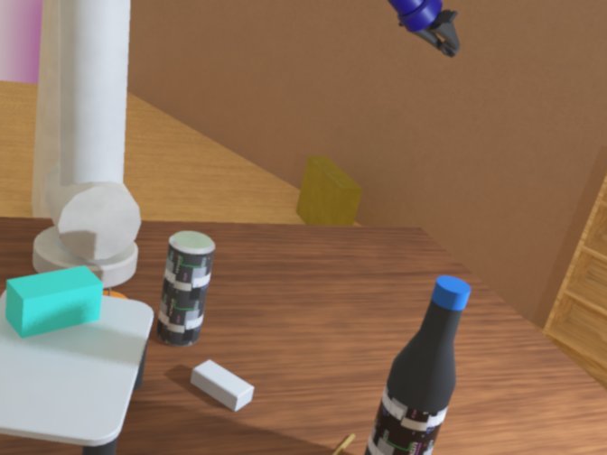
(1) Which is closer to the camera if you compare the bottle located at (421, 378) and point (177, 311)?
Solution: the bottle located at (421, 378)
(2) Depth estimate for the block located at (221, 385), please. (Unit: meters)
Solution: 0.77 m
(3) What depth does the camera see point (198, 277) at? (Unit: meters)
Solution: 0.81 m
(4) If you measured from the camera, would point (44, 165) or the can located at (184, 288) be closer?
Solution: the can located at (184, 288)
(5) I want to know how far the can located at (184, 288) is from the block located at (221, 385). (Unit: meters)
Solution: 0.12 m
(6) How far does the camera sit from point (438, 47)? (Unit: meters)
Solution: 1.11 m
